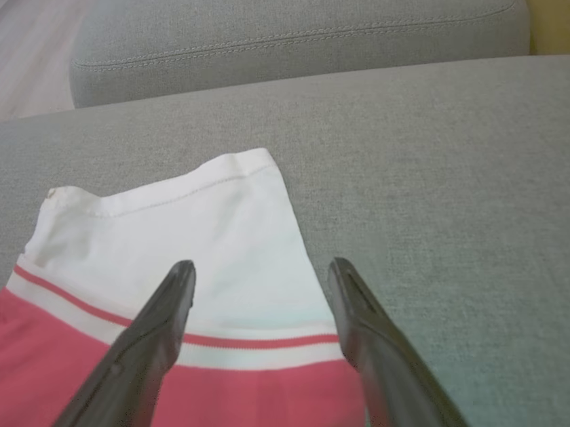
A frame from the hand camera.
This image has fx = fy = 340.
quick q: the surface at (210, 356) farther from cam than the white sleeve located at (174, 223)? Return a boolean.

False

